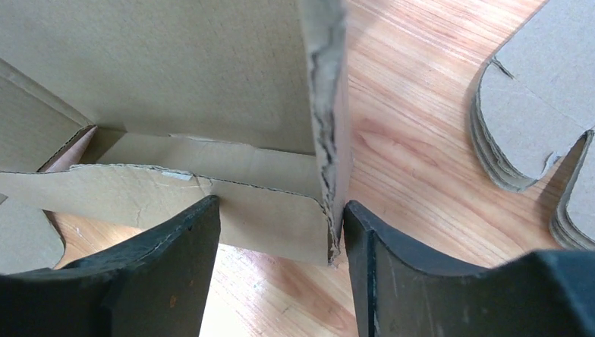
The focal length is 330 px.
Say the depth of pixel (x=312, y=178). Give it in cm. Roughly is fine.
19 cm

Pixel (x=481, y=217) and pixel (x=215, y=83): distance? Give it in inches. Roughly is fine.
6 in

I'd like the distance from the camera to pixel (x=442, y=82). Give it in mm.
192 mm

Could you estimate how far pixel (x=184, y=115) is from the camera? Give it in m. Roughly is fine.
0.18 m

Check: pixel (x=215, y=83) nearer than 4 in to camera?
No

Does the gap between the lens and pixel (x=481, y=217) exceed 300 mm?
No

